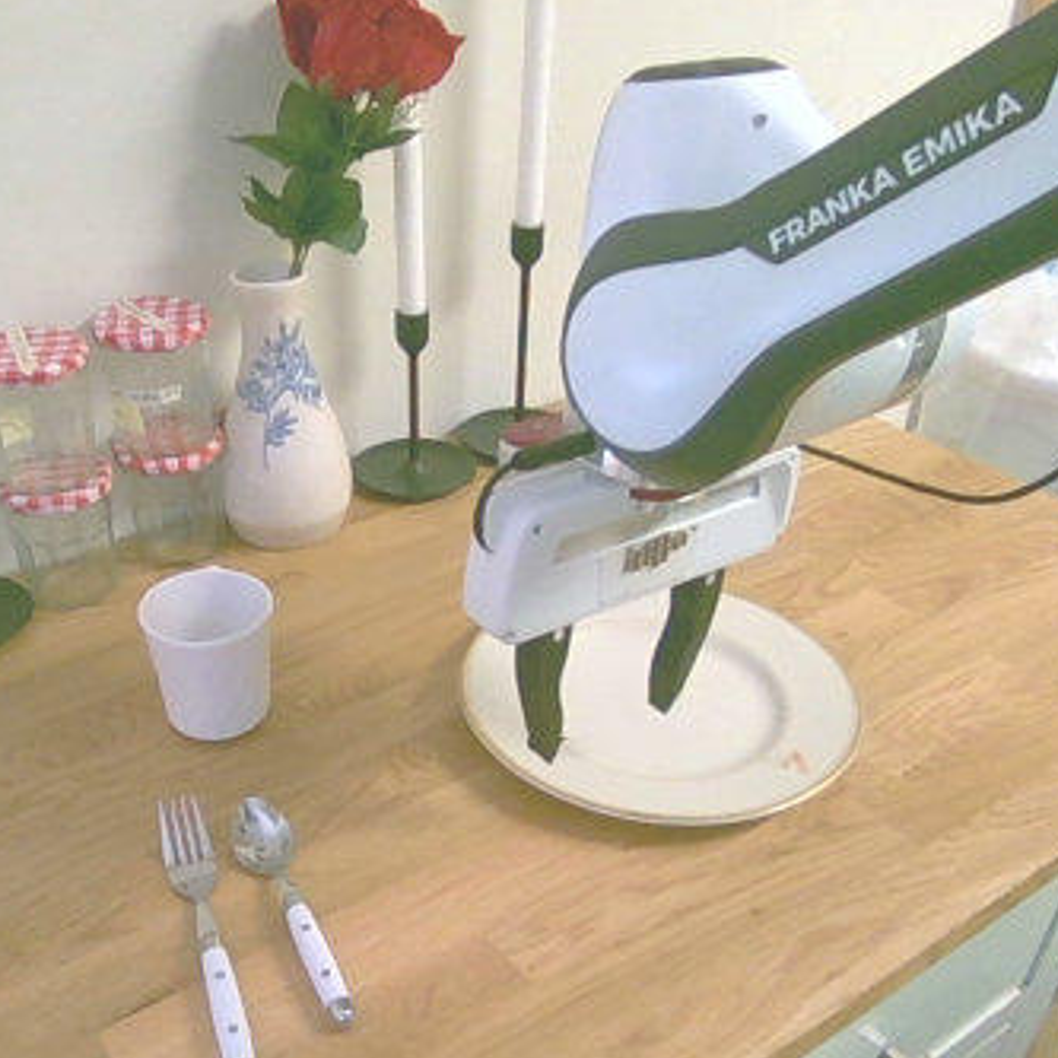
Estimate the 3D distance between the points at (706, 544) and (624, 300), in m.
0.244
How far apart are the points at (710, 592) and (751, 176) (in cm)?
24.6
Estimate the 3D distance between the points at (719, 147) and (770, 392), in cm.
14.6
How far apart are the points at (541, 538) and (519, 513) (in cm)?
1.8
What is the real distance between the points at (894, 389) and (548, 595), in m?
0.189
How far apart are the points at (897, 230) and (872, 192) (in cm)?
1.4
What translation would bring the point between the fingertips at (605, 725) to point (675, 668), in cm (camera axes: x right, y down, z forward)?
3.9, -3.3, -0.6
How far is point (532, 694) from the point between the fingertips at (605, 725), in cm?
6.7
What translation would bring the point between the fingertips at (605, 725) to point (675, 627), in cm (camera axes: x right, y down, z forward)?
3.7, -5.6, -1.7
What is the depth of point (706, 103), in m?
0.497
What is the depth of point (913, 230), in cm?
36.6
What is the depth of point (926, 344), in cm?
47.4
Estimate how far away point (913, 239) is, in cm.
36.7
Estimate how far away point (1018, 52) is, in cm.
33.4
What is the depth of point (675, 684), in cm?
72.0
